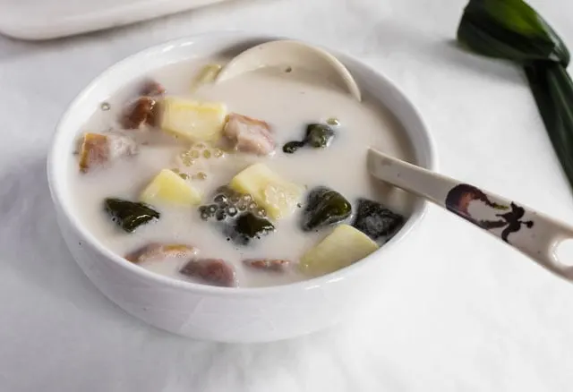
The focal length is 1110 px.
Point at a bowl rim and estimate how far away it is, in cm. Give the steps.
Location: (208, 287)
Edges: (47, 164), (433, 169)
Size in the image = sqrt((433 - 47)^2 + (169 - 164)^2) = 386 px
Physical size ≈ 14.5 cm
Depth = focal length * physical size / size in the image = 1110 * 14.5 / 386 = 41.7 cm
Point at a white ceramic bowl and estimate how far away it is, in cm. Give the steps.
Location: (222, 301)
Edges: (50, 164), (375, 276)
Size in the image = sqrt((375 - 50)^2 + (276 - 164)^2) = 344 px
Physical size ≈ 12.7 cm
Depth = focal length * physical size / size in the image = 1110 * 12.7 / 344 = 41.0 cm
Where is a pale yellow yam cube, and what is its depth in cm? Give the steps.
Location: (337, 251)
Edges: (300, 268), (369, 237)
Size in the image = sqrt((369 - 300)^2 + (268 - 237)^2) = 76 px
Physical size ≈ 2.9 cm
Depth = focal length * physical size / size in the image = 1110 * 2.9 / 76 = 42.4 cm
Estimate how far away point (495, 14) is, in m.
0.599
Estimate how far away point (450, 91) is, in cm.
58.1
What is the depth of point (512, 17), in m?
0.597
